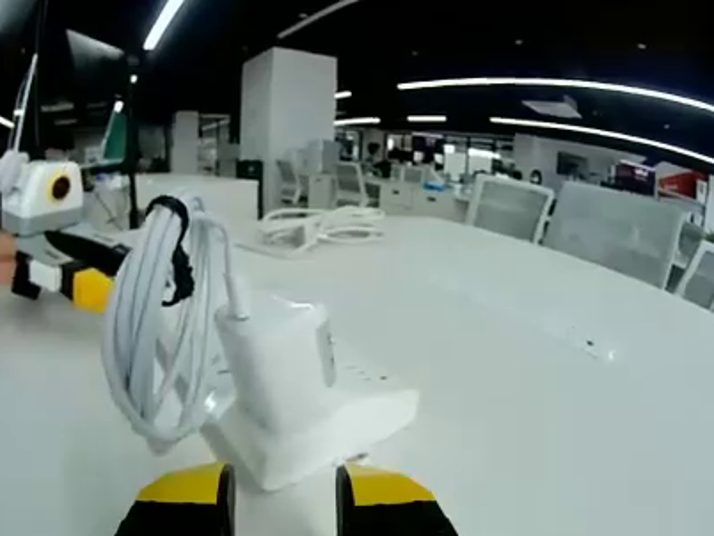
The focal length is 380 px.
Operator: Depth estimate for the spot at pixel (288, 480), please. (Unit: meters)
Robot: Close to 0.139 meters.
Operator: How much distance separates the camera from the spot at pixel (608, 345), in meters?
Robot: Maybe 0.328 meters.
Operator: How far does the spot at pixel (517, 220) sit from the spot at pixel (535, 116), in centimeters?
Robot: Roughly 377.3 centimeters in a straight line.
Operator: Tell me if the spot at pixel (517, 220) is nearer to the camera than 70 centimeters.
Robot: No
